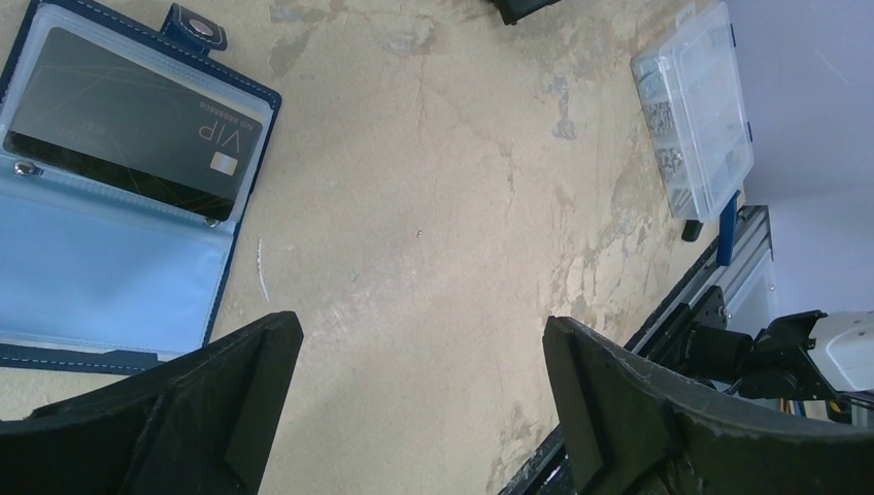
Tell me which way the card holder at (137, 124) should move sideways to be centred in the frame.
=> right
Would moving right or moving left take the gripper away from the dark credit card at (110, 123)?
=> right
